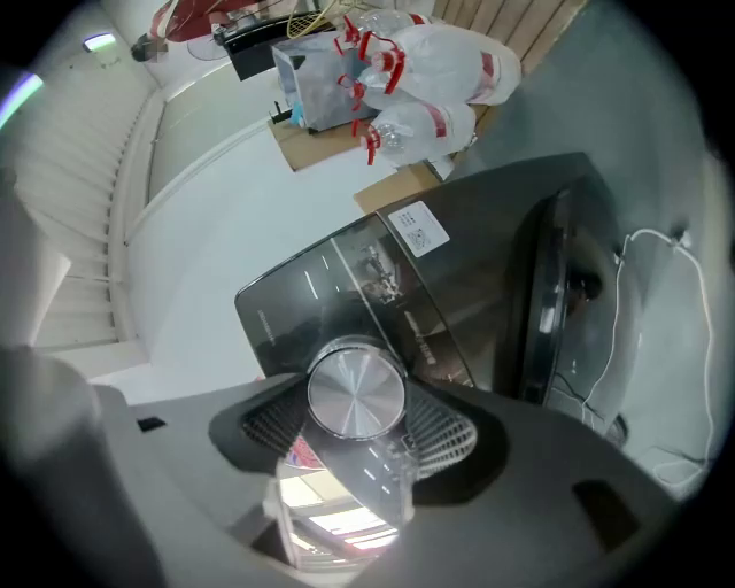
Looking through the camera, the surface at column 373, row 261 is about 0.117 metres away.
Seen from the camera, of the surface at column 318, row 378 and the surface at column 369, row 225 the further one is the surface at column 369, row 225.
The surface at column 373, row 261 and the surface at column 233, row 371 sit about 1.124 metres from each other.
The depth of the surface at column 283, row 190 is 0.895 metres.
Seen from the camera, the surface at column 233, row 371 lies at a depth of 0.816 metres.
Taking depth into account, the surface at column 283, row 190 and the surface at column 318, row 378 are 1.130 metres apart.
